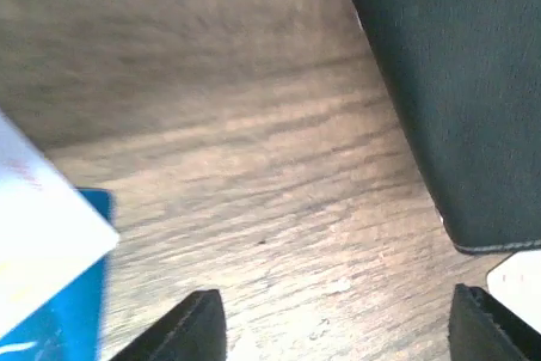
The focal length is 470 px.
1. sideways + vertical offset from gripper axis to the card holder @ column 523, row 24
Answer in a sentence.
Aligning the claw with the card holder @ column 523, row 24 in the end effector's frame takes 47 millimetres right and 49 millimetres up.
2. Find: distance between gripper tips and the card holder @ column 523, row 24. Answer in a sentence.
From the fingertips, the distance to the card holder @ column 523, row 24 comes to 84 millimetres.
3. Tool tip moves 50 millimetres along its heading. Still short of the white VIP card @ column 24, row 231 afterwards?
No
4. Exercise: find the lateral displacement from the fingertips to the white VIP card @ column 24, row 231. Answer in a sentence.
Seen from the wrist camera, the white VIP card @ column 24, row 231 is offset from the fingertips by 85 millimetres left.
